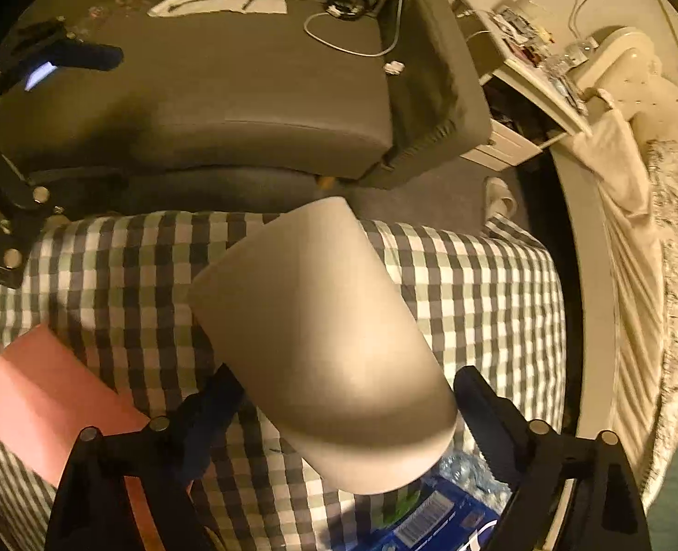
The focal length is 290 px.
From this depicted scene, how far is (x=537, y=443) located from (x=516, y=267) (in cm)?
16.6

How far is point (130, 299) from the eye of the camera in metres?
0.110

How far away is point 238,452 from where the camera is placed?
115 millimetres

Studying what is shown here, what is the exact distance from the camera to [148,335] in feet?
0.363

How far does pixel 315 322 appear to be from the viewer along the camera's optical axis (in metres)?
0.072

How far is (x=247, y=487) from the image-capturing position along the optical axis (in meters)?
0.112

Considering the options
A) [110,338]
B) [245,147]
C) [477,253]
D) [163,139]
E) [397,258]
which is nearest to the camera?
[110,338]

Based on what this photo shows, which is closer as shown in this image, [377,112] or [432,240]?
[432,240]

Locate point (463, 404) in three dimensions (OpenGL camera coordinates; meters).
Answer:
(0.047, -0.049, -0.092)

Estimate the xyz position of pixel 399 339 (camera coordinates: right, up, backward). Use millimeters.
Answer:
(18, -19, -83)

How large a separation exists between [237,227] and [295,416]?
94 mm

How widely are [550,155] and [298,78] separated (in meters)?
0.980

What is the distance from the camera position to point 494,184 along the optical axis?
36.28 inches

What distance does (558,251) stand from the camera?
99.0 centimetres

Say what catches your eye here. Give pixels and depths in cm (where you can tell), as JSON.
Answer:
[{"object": "blue water bottle pack", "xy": [425, 530]}, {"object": "checked tablecloth", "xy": [466, 291], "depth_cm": 16.9}, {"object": "plain white paper cup", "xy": [322, 346], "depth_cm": 7.2}]

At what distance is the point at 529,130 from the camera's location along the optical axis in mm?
759

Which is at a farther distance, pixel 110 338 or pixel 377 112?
pixel 377 112

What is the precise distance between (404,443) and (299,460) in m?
0.074
